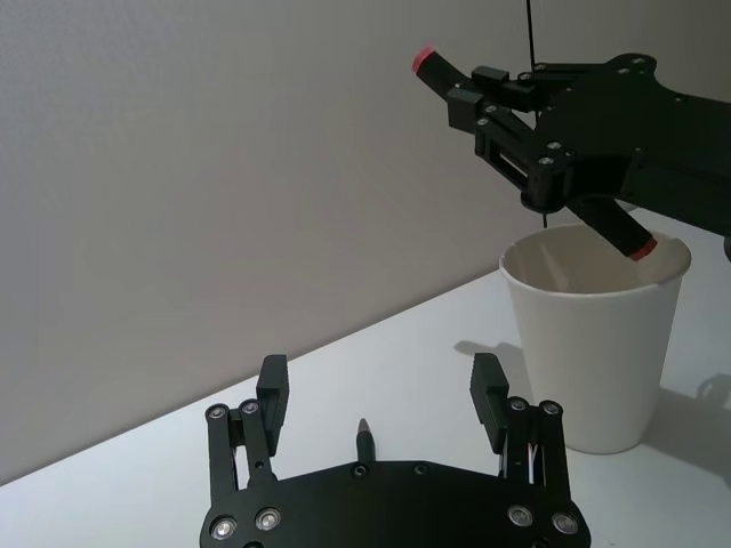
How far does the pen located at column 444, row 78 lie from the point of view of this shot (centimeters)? Its depth is about 23.8 centimeters.
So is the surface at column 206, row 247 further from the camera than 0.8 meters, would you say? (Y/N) N
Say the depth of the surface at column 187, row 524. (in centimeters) About 28.2 centimeters from the camera.
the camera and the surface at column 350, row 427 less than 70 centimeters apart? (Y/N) Y
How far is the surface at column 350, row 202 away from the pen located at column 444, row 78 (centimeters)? Approximately 17.4 centimeters.
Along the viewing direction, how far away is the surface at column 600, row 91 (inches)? Roughly 7.6 inches.
